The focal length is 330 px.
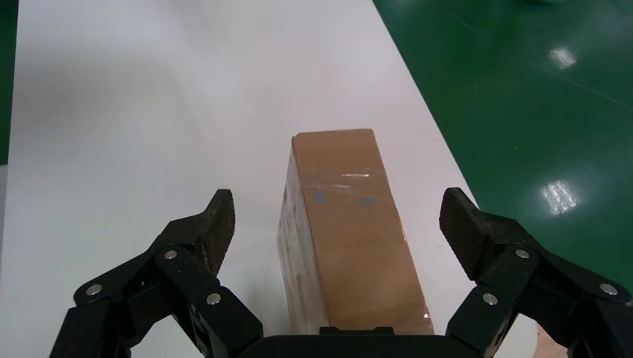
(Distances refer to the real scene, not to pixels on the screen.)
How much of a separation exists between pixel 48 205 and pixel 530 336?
57.7cm

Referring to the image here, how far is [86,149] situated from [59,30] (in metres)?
0.206

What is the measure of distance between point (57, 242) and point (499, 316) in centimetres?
43.0

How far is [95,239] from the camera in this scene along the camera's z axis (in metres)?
0.359

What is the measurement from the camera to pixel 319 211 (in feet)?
0.564

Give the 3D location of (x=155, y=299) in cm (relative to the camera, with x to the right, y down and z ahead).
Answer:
(-4.7, 3.4, 9.4)

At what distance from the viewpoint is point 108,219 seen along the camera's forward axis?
0.370 metres

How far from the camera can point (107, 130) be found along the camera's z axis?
16.38 inches

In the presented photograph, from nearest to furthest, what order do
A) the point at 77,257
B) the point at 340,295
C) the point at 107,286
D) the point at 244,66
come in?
1. the point at 107,286
2. the point at 340,295
3. the point at 77,257
4. the point at 244,66

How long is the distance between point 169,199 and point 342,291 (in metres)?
0.300

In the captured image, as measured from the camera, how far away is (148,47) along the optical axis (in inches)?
18.34

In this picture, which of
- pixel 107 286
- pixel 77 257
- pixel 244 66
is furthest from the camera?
pixel 244 66

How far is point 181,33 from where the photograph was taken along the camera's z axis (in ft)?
1.573

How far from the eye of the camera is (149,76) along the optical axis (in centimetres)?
45.1

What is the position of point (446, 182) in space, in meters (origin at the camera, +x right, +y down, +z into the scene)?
(0.181, 0.000, 0.459)

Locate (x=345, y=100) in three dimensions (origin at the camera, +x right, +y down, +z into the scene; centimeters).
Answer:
(4.1, -12.2, 48.3)

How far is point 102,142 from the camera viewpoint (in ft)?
1.341

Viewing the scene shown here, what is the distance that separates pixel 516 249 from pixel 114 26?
575 mm

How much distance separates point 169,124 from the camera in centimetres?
43.0

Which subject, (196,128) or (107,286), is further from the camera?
(196,128)

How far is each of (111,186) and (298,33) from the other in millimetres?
345

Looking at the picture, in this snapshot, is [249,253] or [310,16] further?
[310,16]
